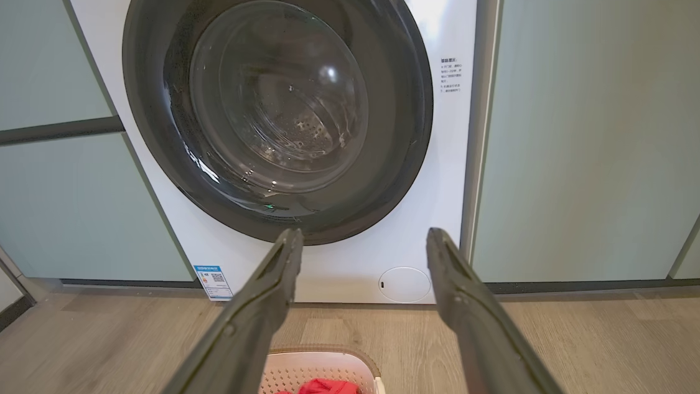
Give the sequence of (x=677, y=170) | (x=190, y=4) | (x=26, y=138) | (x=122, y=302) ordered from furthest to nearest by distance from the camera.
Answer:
(x=122, y=302) → (x=26, y=138) → (x=677, y=170) → (x=190, y=4)

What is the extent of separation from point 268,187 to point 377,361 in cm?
41.5

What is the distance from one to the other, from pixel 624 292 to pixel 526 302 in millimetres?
236

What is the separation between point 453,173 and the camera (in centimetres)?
52.8

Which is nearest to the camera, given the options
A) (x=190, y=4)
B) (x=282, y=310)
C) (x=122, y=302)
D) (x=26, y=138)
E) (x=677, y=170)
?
(x=282, y=310)

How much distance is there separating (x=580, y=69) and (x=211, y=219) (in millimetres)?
708

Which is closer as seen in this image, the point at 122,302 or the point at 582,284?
the point at 582,284

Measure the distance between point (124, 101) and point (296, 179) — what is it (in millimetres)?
326

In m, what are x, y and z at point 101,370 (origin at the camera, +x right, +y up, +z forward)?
(-0.556, -0.388, 0.688)

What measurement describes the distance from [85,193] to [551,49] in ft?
3.053

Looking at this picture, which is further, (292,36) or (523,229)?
(523,229)

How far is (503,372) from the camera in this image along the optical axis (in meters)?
0.061

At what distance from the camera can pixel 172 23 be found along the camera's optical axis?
43.0cm

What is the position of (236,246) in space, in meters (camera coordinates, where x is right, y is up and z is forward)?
(-0.248, -0.108, 0.676)

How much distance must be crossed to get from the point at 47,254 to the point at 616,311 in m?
1.408

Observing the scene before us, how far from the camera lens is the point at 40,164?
641 mm

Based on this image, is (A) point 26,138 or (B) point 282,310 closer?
(B) point 282,310

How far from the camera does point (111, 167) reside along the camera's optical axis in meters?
0.620

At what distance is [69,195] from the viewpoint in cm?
67.7

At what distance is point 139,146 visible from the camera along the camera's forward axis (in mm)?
576

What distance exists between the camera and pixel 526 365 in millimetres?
60

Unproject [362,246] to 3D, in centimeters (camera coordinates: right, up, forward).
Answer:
(2.4, -10.1, 62.9)

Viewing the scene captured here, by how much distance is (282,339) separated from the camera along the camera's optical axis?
0.705 m
